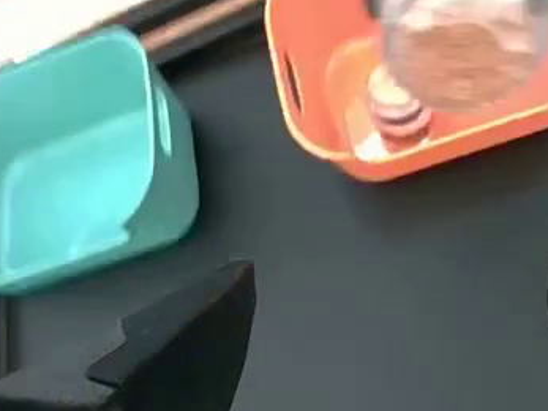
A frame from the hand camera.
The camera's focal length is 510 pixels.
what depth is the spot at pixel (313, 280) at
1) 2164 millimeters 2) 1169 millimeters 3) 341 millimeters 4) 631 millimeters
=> 3) 341 millimeters
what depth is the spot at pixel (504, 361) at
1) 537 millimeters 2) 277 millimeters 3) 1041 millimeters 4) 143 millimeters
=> 2) 277 millimeters
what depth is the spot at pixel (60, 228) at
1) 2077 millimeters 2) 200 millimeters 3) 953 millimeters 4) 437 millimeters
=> 4) 437 millimeters
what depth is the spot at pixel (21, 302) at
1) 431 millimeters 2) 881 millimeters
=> 1) 431 millimeters
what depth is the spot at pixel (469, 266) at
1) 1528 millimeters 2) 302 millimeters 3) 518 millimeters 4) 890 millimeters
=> 2) 302 millimeters
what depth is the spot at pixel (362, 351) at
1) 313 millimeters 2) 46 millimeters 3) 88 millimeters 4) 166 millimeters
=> 1) 313 millimeters
